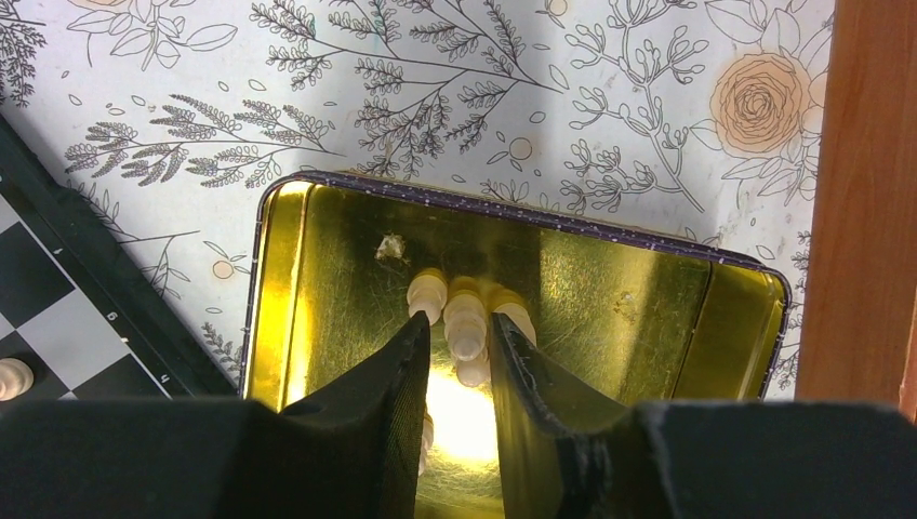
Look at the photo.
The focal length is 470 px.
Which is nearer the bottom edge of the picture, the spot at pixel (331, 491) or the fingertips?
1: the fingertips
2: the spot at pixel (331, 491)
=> 2
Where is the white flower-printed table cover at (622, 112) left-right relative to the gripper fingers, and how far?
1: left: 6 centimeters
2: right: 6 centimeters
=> 2
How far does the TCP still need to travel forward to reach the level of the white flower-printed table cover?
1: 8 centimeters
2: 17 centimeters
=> 1
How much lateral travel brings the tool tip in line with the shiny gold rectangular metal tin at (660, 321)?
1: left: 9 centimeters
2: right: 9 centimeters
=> 2
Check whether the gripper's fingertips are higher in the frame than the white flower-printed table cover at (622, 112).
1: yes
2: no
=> 2
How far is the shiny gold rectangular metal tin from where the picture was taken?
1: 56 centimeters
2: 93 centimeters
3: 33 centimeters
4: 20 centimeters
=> 4
